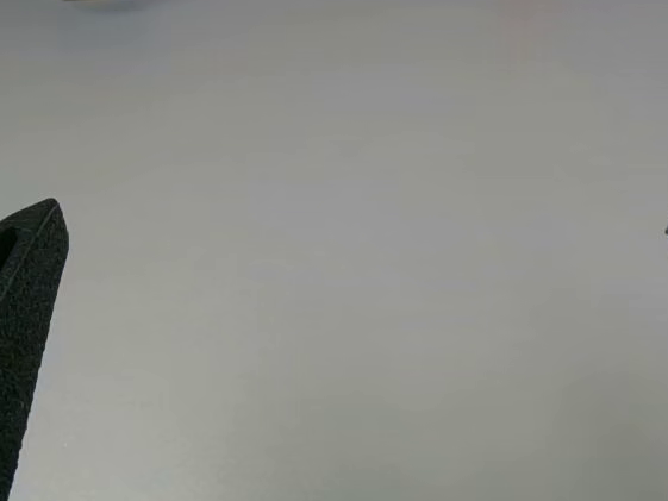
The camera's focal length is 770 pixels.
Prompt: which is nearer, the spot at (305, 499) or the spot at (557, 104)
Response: The spot at (305, 499).

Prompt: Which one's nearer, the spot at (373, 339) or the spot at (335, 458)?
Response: The spot at (335, 458).

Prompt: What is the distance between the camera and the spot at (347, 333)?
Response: 282 millimeters.

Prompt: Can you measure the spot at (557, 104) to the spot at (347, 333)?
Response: 189 millimeters.

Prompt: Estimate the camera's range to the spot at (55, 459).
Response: 245 millimeters.

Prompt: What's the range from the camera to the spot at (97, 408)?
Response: 261 millimeters.

